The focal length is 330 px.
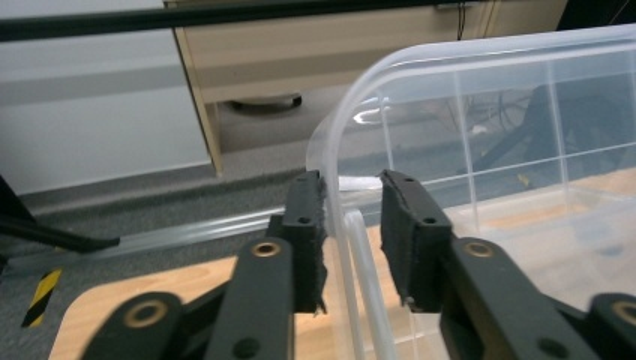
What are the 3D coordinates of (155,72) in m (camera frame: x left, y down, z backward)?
(0.538, -0.352, -1.066)

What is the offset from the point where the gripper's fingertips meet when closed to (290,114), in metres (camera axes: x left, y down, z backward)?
(0.163, -0.357, -1.641)

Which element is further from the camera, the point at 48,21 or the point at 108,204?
the point at 108,204

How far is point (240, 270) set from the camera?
66 millimetres

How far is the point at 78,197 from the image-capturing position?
1.29 m

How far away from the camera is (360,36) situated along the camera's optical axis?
1.20 m

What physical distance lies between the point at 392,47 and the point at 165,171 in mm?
1031

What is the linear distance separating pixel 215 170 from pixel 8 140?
670 mm

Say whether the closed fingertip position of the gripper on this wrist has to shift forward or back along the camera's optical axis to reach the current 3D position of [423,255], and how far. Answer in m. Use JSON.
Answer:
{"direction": "back", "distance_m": 0.034}

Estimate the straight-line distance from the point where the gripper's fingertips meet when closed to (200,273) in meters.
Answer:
0.27

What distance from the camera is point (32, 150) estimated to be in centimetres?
111.5

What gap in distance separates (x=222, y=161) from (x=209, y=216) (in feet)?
1.09

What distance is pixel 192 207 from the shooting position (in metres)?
1.25

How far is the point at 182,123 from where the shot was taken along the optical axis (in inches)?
47.37

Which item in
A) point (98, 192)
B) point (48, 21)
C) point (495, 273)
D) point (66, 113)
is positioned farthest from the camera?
point (98, 192)

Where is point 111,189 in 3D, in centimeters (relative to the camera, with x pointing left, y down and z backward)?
(85.0, 4.2, -132.9)

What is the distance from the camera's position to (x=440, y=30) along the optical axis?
50.35 inches

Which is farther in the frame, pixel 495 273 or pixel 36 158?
pixel 36 158

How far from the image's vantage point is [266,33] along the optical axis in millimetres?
1113

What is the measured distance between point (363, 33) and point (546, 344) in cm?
128.8

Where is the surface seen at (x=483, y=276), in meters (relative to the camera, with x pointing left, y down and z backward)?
(-0.032, 0.019, -0.063)

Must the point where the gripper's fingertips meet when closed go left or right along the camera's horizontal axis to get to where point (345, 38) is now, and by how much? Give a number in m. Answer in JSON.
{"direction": "right", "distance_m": 0.090}

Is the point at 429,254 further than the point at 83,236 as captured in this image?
No

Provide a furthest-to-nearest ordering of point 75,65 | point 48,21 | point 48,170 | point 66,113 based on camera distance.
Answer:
point 48,170
point 66,113
point 75,65
point 48,21

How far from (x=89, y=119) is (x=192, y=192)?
43.1 centimetres

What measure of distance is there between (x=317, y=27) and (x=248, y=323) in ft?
4.02

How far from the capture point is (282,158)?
1.47 meters
